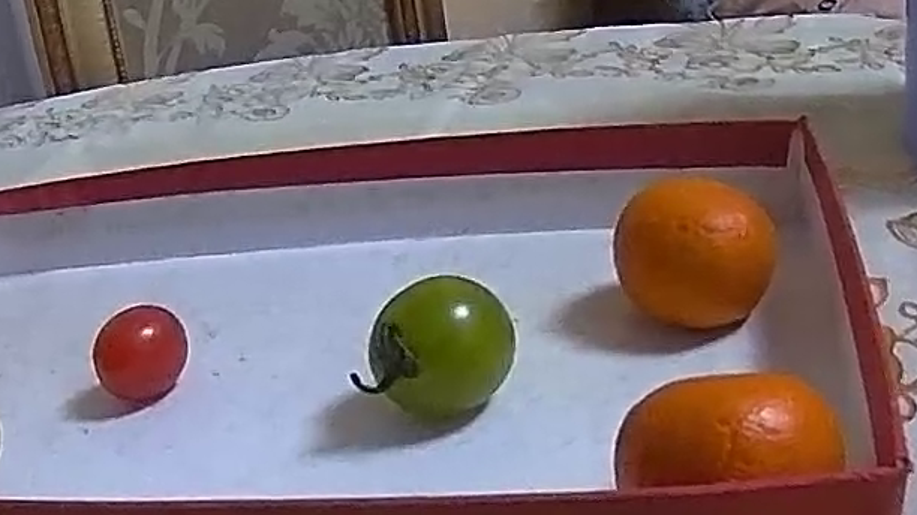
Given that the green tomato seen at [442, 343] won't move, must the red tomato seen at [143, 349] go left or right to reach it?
Right
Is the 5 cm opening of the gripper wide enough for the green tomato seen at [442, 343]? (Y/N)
Y
